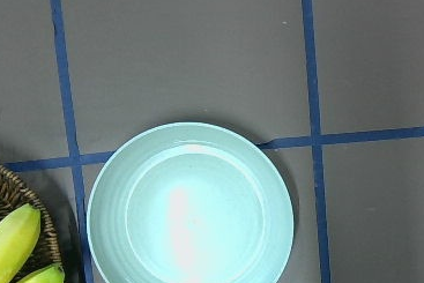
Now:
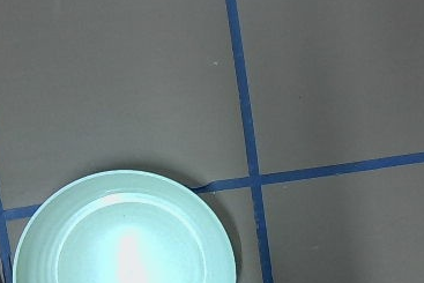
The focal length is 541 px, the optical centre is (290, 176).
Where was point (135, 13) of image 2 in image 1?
out of view
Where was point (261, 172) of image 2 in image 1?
[323, 132]
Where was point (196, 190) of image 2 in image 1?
[260, 145]
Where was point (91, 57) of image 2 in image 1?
[167, 12]
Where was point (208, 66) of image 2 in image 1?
[277, 26]
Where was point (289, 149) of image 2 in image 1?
[351, 111]
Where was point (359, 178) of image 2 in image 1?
[419, 143]
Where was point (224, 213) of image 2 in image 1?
[285, 170]
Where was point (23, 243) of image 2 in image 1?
[97, 187]
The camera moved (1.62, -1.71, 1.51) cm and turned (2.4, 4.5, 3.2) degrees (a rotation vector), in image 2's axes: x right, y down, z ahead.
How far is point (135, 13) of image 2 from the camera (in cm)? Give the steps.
In image 1: out of view, so can't triangulate
Estimated depth ≈ 50.0 cm
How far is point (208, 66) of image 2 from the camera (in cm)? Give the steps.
In image 1: (277, 26)
Lens distortion: small
Corrected for the turn = (277, 26) rotated by (-2.4, -4.5, -3.2) degrees = (227, 52)
Shift in x = 227 - 208 = 19 px
Pixels from centre = 227 - 290 = -63 px
Depth = (focal length × move right - pixels from centre × move ahead) / shift = (541 × 1.62 - (-63) × 1.51) / 19 = (876.42 - (-95.13)) / 19 = 971.55 / 19 = 51.1 cm
